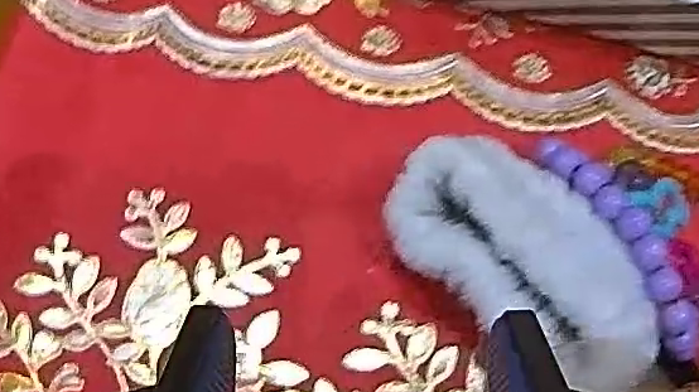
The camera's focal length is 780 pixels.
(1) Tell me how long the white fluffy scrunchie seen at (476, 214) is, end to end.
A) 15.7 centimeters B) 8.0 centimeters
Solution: B
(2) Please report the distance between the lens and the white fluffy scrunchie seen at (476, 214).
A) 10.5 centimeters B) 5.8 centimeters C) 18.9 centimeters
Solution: C
